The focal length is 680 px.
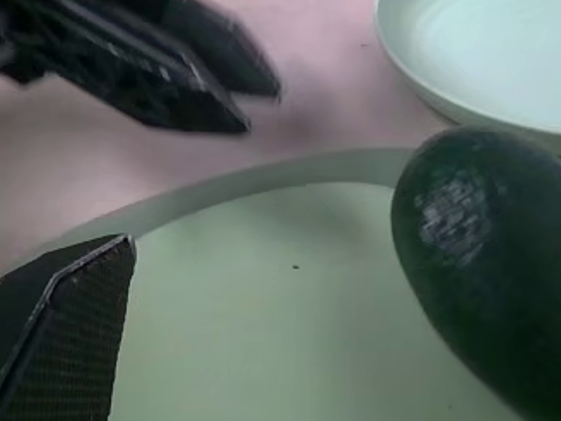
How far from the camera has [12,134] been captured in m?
0.32

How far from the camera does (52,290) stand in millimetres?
74

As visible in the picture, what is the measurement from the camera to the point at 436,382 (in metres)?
0.19

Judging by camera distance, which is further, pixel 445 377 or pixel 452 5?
pixel 452 5

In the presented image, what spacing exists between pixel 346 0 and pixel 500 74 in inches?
4.22

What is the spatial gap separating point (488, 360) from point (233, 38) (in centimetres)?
13.5

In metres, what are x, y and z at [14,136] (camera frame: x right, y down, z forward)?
(-0.124, -0.035, 0.319)

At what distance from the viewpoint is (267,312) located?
219 mm

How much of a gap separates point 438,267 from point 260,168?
10.8 cm

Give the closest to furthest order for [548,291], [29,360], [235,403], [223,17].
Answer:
1. [29,360]
2. [548,291]
3. [235,403]
4. [223,17]

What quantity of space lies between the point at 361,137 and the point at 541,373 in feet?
0.46

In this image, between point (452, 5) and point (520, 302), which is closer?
point (520, 302)

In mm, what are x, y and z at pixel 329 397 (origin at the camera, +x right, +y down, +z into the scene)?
(14, 54, 195)

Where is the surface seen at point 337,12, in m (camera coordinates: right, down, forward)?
(0.030, -0.105, 0.358)

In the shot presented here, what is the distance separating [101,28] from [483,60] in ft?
0.61

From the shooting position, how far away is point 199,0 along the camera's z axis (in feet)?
0.79

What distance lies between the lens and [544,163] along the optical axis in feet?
0.61

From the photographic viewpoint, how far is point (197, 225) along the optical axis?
25.0 cm

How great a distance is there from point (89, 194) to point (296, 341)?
0.390 feet

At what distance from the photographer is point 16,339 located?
0.07m

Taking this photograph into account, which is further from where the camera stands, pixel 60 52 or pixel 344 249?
pixel 344 249

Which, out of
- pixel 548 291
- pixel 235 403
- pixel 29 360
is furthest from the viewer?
pixel 235 403

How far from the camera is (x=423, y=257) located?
18.5 cm
